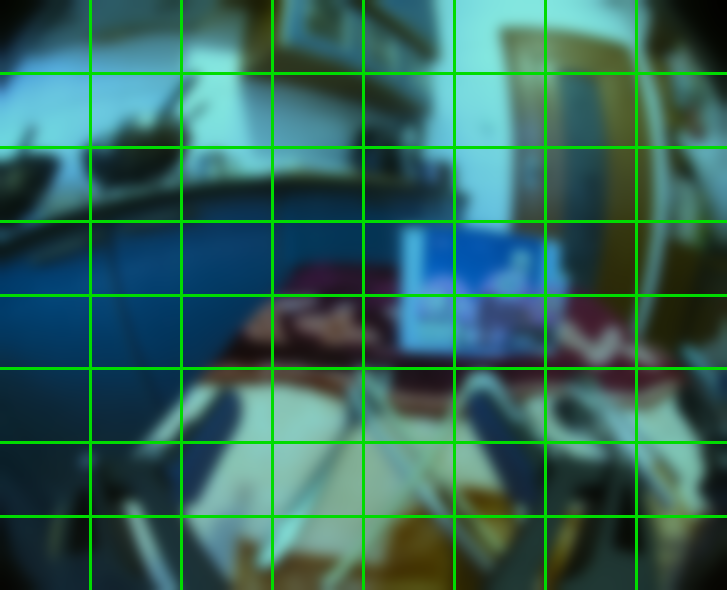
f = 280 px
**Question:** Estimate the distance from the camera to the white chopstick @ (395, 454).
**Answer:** 151 mm

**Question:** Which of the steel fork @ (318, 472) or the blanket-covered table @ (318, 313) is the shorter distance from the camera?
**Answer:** the steel fork

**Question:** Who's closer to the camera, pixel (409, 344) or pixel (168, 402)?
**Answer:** pixel (409, 344)

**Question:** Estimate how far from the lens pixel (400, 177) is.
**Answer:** 1175 mm

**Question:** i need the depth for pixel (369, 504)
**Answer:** 121 mm

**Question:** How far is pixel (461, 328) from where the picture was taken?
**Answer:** 252 mm

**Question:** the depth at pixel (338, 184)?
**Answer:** 693 mm

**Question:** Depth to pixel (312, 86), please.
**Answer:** 1005 mm

